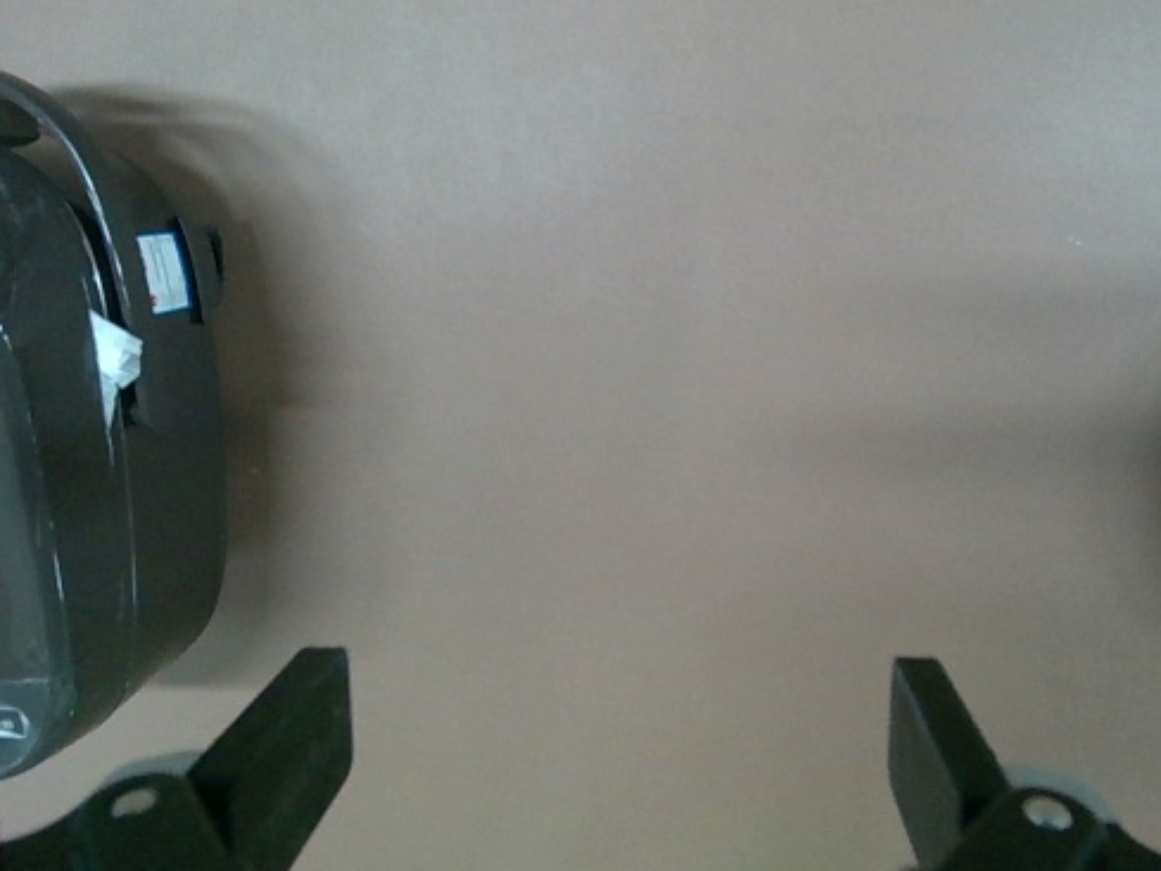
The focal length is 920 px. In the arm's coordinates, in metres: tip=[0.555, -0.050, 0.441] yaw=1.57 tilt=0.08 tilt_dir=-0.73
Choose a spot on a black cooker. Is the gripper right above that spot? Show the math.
Black cooker: pixel (55, 468)
Going straight down, the gripper lands at: (698, 355)
Offset right in the picture ~ -0.312 m
Offset up in the picture ~ -0.026 m
Picture right, in the arm's axes = (cos(yaw), sin(yaw)) = (cos(1.57), sin(1.57)) = (0.001, 1.000)
Picture up, in the arm's axes = (-sin(yaw), cos(yaw)) = (-1.000, 0.001)
Move = offset right * picture right + offset up * picture up = -0.312 * (0.001, 1.000) + (-0.026) * (-1.000, 0.001) = (0.026, -0.312) m
Target = tip + move = (0.555, -0.050) + (0.026, -0.312) = (0.581, -0.362) m
Length of the move = sqrt(0.026**2 + (-0.312)**2) = 0.313 m
Lined up (within 0.02 m)? 0.313 >= 0.02, so no
